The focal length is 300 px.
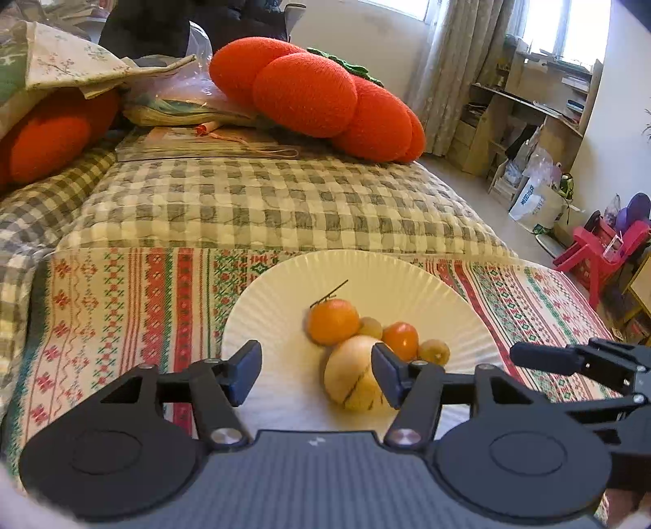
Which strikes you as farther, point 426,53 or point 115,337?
point 426,53

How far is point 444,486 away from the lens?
43 millimetres

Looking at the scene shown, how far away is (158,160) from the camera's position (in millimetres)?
310

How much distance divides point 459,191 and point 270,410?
185.7 cm

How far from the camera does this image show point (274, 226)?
0.282m

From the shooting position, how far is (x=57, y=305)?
20.3cm

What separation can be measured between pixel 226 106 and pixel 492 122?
2.220 meters

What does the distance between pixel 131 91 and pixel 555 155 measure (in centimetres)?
204.7

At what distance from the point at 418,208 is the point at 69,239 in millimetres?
383

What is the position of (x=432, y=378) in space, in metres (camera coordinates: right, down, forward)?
(0.037, 0.032, 0.088)

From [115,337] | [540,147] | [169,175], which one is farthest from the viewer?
[540,147]

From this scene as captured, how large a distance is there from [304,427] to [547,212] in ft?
6.003

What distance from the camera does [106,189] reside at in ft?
0.858

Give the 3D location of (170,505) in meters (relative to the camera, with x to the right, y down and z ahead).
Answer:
(-0.025, 0.040, 0.037)

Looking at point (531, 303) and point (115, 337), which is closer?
point (115, 337)

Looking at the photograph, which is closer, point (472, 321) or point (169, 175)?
point (472, 321)

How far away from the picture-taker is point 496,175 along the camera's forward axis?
1.701 m

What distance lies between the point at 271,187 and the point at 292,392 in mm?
204

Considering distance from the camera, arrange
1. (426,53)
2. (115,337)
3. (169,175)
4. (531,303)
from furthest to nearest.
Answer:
(426,53)
(531,303)
(169,175)
(115,337)

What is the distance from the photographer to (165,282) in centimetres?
24.7

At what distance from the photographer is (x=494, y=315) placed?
12.57 inches

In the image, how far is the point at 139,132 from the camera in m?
0.355

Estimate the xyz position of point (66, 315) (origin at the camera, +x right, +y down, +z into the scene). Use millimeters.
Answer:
(-229, 35, 208)
